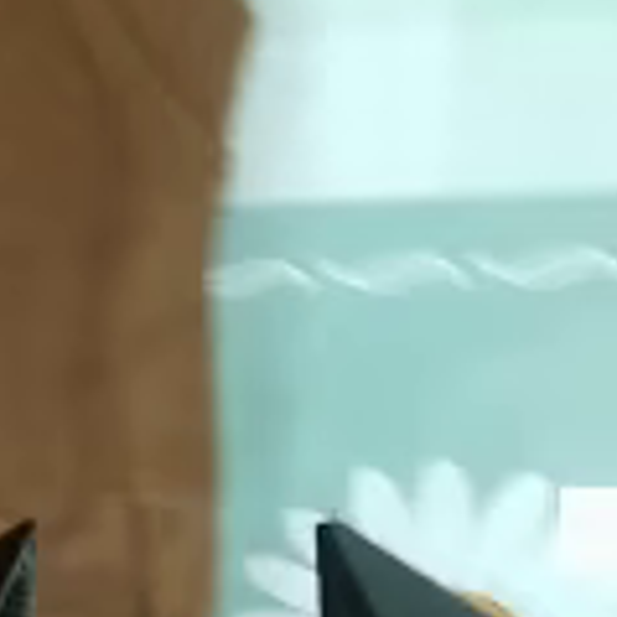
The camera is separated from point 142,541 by 329 millimeters.
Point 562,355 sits 307 millimeters from the camera.
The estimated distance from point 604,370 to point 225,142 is 112 millimeters.
